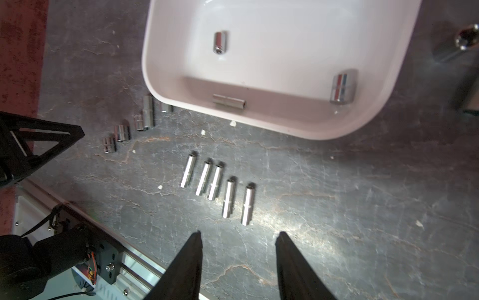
If the camera photo were rotated 360 degrees, which side of the fat socket at <344, 87> would the short socket at <220, 42> appear on: right or left? Answer: left
If the long socket at <229, 101> were slid straight toward the fat socket at <344, 87>, would it move right or left across the image? Answer: right
